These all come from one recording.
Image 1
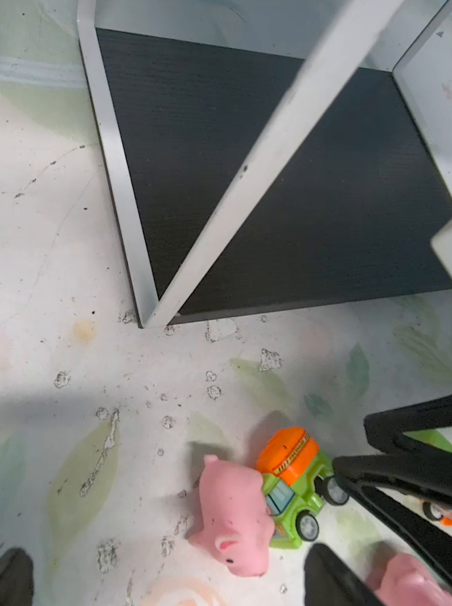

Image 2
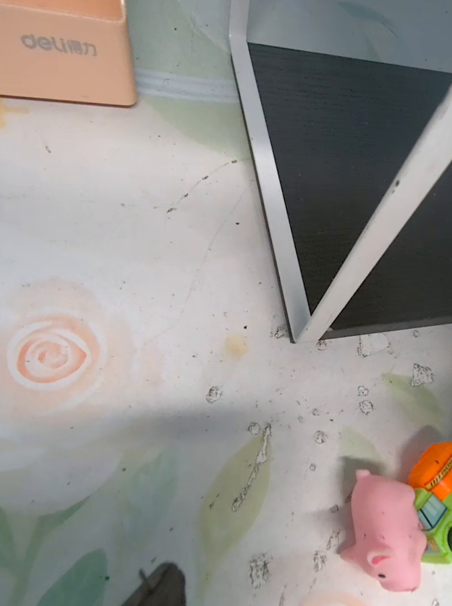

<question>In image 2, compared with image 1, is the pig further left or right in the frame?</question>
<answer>right</answer>
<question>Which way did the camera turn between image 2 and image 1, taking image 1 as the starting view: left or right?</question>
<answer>left</answer>
